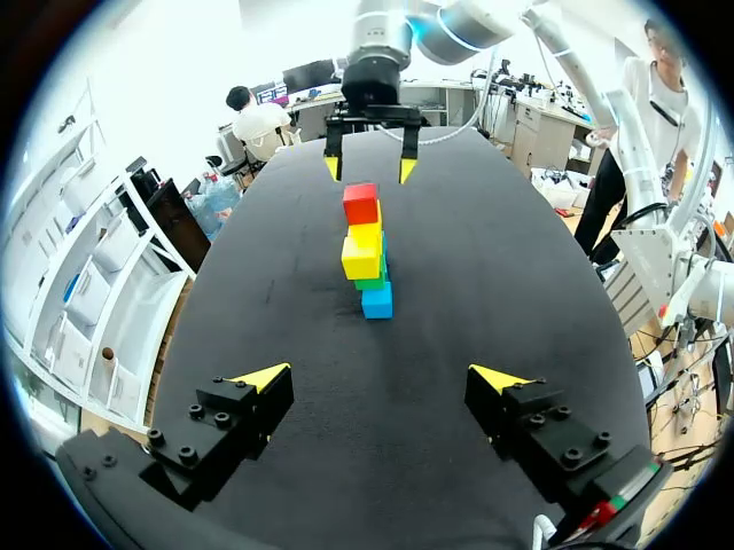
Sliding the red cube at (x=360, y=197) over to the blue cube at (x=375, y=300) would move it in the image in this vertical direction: down.
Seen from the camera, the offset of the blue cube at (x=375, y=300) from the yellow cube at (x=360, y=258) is 0.5 inches right, 1.6 inches down and 1.6 inches forward.
